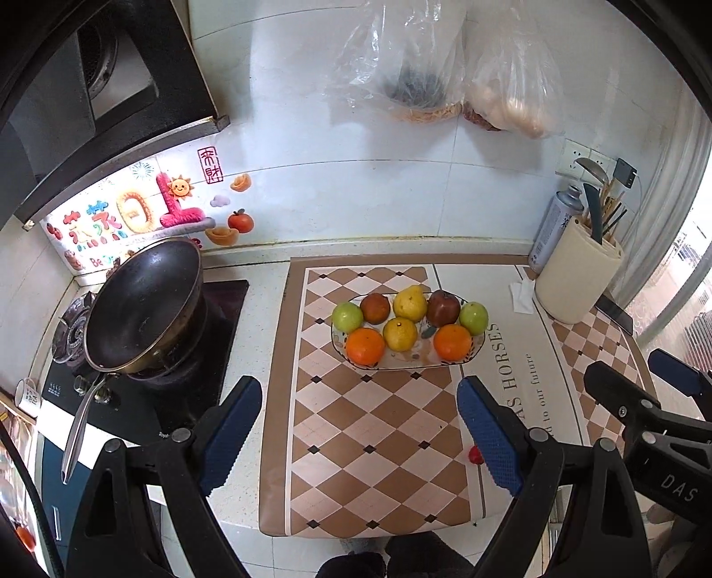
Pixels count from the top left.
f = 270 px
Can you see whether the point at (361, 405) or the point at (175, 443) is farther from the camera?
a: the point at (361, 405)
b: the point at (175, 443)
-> a
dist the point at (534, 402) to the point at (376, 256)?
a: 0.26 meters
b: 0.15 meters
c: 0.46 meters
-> c
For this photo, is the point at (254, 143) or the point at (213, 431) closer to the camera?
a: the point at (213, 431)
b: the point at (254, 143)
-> a
